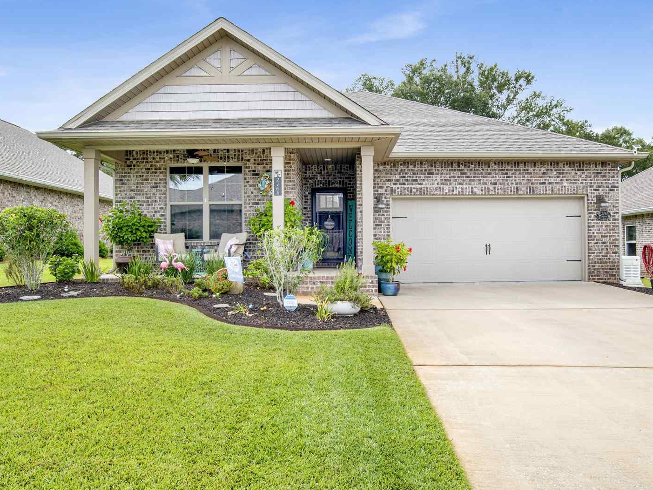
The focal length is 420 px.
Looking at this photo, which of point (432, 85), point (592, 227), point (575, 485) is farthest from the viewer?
point (432, 85)

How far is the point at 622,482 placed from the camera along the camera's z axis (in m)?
2.19

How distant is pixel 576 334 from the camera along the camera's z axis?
5218 millimetres

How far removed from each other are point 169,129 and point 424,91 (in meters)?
23.1

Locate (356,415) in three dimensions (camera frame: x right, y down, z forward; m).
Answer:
(0.22, 1.20, 2.91)

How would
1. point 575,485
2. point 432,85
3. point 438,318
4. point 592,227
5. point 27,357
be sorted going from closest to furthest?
point 575,485, point 27,357, point 438,318, point 592,227, point 432,85

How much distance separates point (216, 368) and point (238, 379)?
13.4 inches

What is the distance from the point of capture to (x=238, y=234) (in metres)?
9.09

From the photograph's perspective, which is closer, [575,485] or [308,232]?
[575,485]

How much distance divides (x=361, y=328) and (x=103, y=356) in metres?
2.89

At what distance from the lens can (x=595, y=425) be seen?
2.84 metres

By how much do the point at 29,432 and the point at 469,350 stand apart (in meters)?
3.90

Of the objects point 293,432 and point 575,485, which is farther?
point 293,432

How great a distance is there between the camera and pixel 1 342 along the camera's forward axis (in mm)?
4355

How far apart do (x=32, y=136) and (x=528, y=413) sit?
72.6ft

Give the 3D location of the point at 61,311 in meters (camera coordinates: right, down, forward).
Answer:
(-3.47, 0.88, 5.62)

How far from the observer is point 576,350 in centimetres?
452

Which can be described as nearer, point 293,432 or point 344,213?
point 293,432

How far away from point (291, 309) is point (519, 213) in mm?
7274

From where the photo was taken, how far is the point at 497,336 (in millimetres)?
5135

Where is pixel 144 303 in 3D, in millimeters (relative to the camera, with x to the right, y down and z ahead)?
(-2663, 859, 6231)

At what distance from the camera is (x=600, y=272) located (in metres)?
10.5

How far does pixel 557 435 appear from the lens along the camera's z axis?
8.86 ft
